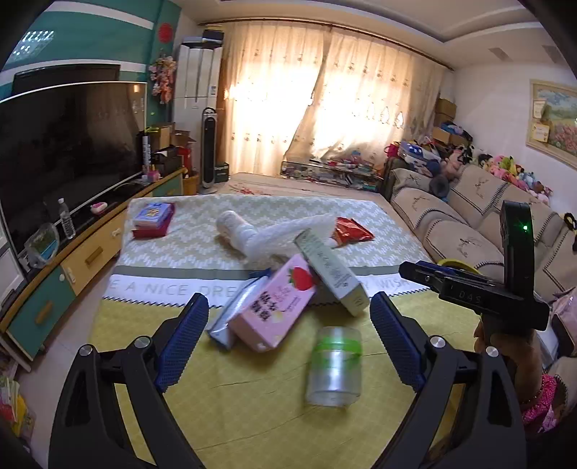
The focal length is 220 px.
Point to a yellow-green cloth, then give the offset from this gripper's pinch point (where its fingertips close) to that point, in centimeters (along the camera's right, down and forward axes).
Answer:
(252, 414), offset (-3.3, 13.2, 2.7)

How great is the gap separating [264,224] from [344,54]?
2937mm

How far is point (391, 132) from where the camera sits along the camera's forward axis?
2568mm

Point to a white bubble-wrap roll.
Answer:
[260, 231]

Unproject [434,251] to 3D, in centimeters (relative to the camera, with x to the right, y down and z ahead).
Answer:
(108.2, 10.3, 137.0)

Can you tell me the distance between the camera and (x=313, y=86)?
7.744ft

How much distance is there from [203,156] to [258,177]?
0.72 metres

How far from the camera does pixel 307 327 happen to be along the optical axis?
25.8 cm

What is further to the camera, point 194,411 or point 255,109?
point 255,109

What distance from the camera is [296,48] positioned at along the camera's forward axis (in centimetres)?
207.1

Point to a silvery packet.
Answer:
[230, 310]

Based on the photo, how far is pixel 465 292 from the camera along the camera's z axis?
0.455ft

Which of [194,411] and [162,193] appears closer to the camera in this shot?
[194,411]

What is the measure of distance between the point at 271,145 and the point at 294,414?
3.00 metres

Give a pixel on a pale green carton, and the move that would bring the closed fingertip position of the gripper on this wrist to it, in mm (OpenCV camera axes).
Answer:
(333,274), offset (54, 7, 121)

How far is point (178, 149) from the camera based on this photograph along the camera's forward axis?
1.97 meters

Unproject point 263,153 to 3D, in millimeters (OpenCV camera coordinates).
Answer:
(-329, -1139, 2857)

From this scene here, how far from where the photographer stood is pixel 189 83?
189.0cm

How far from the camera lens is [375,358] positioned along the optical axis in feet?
0.73

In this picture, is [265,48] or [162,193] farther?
[265,48]

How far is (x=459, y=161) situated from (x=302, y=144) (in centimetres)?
205.4
